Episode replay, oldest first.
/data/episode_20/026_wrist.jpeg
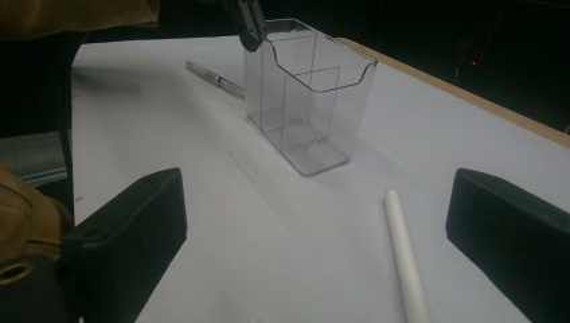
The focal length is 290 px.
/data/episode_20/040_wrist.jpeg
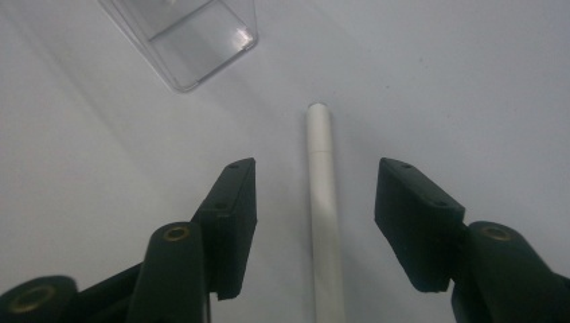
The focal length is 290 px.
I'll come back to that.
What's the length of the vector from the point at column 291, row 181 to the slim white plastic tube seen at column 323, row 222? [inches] approximately 1.1 inches
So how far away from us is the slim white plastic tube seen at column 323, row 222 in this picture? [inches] approximately 5.5 inches
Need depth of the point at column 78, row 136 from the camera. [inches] approximately 6.2 inches
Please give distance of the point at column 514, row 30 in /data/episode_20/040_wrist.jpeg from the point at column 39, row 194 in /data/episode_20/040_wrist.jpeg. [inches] approximately 11.5 inches
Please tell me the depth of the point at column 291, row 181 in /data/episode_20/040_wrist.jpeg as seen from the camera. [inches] approximately 6.1 inches
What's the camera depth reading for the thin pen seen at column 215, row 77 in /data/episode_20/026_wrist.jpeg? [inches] approximately 16.3 inches
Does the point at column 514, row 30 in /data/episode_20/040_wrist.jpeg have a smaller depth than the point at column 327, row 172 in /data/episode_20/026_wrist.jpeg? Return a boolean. true
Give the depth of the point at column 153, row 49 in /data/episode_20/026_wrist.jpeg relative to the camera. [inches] approximately 20.0 inches
